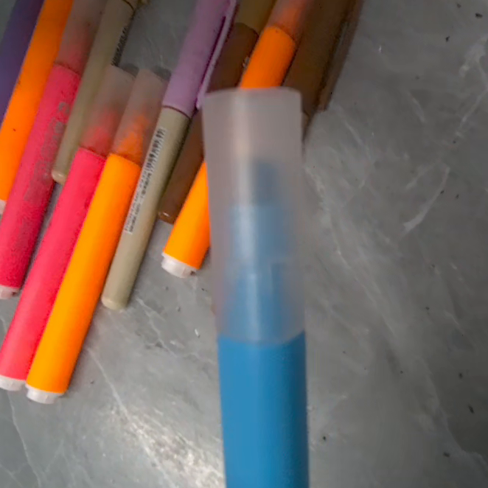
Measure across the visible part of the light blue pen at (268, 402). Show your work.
True size ~ 1.4 cm
Endpoints: (221, 405), (306, 401)
Size in pixels = sqrt((306 - 221)**2 + (405 - 401)**2) = 85 px
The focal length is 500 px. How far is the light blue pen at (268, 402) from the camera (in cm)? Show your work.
Depth = focal length * true size / size in pixels = 500 * 1.4 / 85 = 8.2 cm
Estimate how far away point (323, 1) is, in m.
0.193
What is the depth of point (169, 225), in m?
0.202
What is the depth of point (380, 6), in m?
0.198
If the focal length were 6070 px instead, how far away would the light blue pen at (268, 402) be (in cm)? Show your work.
Depth = focal length * true size / size in pixels = 6070 * 1.4 / 85 = 100.0 cm
